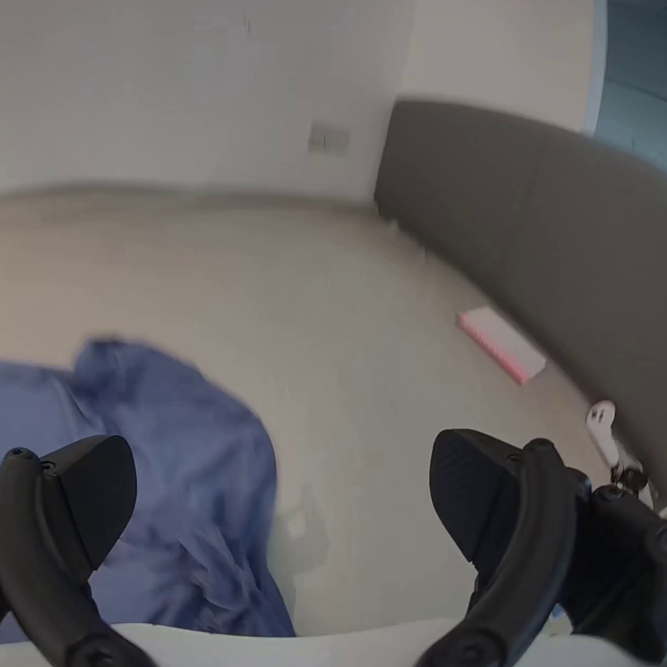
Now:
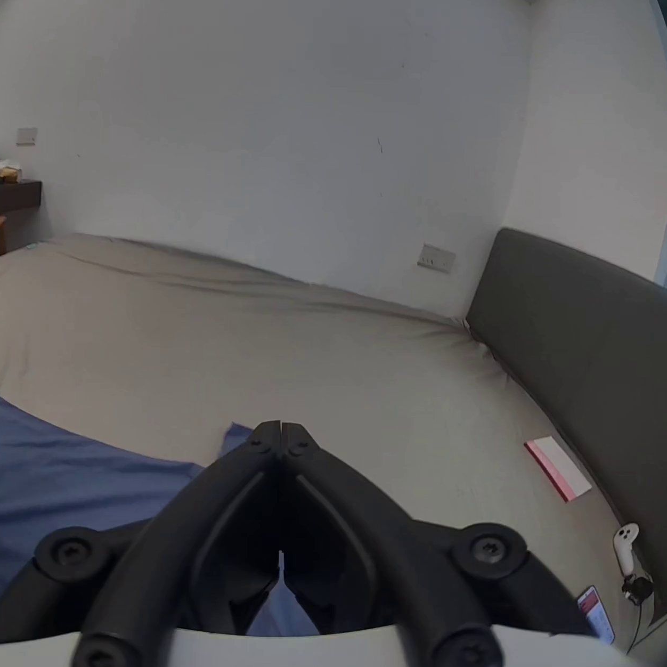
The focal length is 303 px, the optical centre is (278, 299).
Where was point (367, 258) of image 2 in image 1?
[250, 149]
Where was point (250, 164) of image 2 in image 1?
[105, 77]
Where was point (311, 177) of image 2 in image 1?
[173, 74]
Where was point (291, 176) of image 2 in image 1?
[150, 78]
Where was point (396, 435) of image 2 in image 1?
[284, 326]
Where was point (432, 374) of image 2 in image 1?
[333, 254]
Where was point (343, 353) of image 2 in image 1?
[221, 247]
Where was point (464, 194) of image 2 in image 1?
[352, 67]
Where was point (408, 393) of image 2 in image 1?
[301, 277]
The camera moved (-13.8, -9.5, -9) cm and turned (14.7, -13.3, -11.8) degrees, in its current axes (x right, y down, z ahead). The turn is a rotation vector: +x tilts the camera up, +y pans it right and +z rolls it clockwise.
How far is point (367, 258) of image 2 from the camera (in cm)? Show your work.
Match in image 1: (250, 149)
Lens distortion: too large to triangulate
Depth by eye ~ 126.0 cm
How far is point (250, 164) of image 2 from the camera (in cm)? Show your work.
Match in image 1: (105, 77)
Lens distortion: too large to triangulate
Depth by eye ~ 115.5 cm
